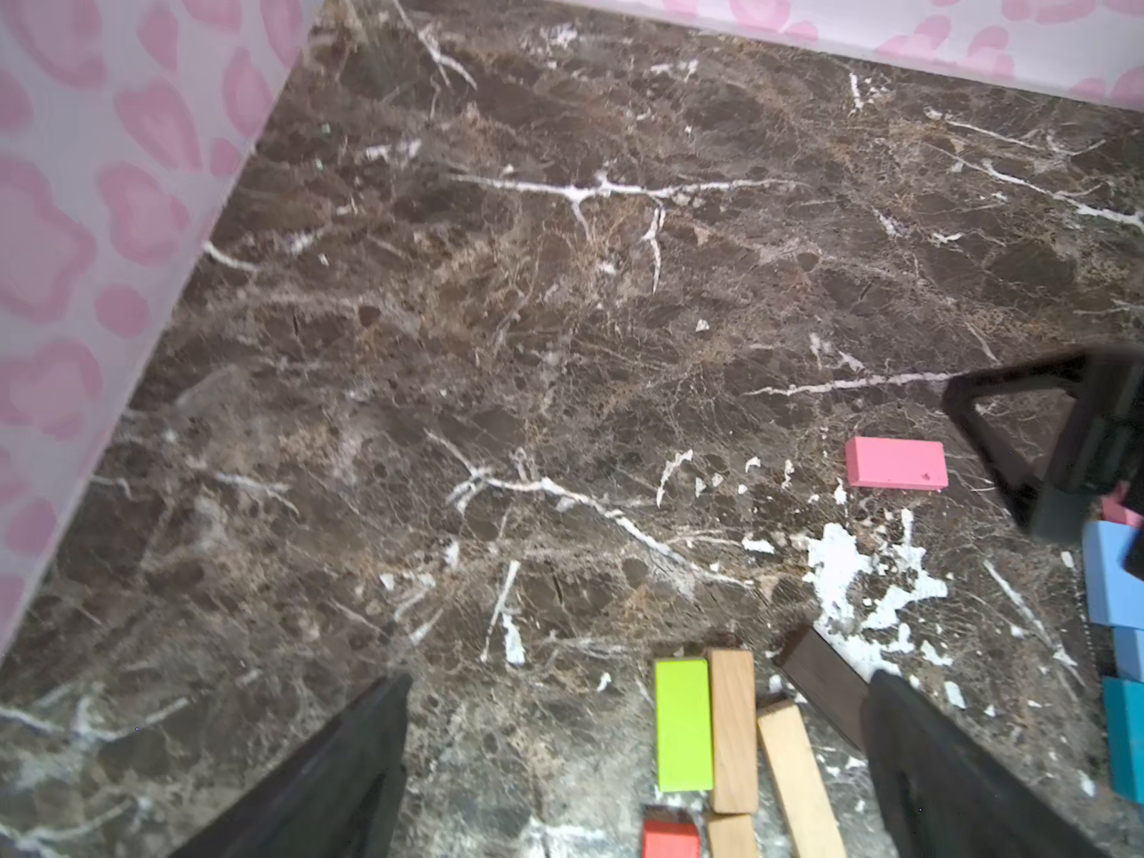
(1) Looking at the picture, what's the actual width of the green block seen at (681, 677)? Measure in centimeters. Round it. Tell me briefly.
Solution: Best guess: 3 cm.
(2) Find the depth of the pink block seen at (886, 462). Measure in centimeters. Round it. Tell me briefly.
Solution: It's roughly 32 cm from the lens.
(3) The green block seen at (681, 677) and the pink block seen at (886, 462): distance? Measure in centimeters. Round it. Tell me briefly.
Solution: 18 cm
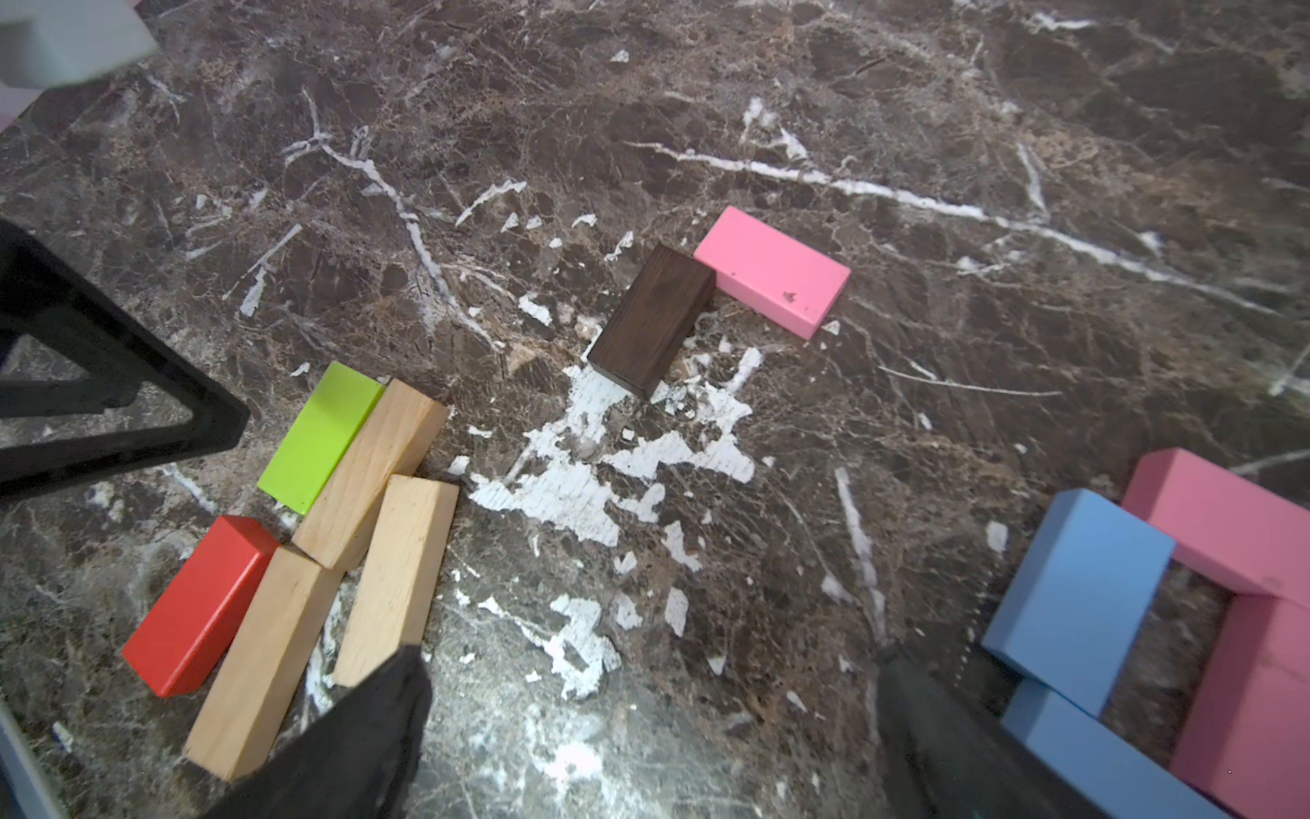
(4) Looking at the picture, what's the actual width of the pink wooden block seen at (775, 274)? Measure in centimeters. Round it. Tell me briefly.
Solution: Best guess: 3 cm.
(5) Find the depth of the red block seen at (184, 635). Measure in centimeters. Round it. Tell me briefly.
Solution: It's roughly 19 cm from the lens.
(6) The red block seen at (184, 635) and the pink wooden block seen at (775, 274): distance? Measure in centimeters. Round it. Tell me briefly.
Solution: 28 cm
